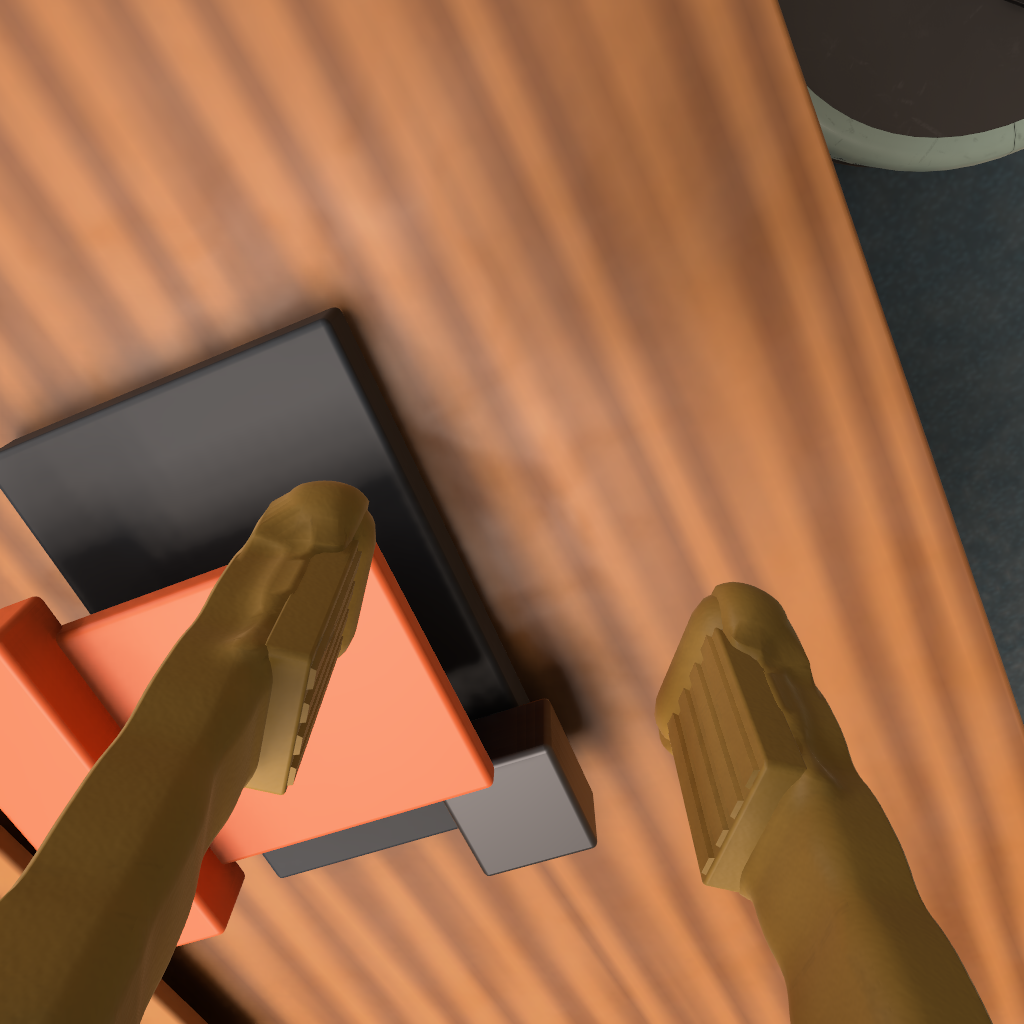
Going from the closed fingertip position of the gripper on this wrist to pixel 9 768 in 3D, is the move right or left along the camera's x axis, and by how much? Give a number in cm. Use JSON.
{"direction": "left", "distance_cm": 12.0}

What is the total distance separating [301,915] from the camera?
305 millimetres

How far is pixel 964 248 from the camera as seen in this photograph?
0.944 m

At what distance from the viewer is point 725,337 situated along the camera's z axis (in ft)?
0.694

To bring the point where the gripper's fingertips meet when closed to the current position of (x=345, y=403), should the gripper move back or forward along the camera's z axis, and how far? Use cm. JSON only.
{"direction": "forward", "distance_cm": 7.0}

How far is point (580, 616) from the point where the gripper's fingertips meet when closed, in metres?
0.116

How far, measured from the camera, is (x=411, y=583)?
0.226 metres

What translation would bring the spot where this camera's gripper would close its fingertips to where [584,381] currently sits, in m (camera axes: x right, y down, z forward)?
(0.017, -0.051, 0.082)

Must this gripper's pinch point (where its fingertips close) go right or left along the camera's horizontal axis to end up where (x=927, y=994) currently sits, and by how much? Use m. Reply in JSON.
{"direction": "right", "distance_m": 0.036}

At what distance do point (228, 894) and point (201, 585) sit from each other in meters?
0.094

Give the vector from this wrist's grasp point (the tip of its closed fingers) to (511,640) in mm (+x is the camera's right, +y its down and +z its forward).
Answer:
(-2, 22, 117)

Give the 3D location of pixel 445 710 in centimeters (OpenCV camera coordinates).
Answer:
(-1.6, 4.8, 20.4)

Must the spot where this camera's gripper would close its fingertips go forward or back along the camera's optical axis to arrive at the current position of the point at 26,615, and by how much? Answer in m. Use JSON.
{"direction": "forward", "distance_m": 0.057}

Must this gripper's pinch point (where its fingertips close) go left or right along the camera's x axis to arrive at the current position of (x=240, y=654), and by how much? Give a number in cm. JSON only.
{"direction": "left", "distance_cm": 3.2}

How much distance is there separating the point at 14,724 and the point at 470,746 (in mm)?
105

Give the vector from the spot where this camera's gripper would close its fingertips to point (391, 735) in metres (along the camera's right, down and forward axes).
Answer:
(-0.032, 0.038, 0.073)

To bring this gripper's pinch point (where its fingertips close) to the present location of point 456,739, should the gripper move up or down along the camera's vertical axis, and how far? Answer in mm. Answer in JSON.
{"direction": "down", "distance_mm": 39}

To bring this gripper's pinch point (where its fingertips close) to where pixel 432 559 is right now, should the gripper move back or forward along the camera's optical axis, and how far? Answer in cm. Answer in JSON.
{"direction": "forward", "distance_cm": 8.8}

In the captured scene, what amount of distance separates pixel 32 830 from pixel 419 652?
0.347 ft

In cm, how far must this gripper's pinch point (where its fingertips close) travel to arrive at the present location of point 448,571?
9.2
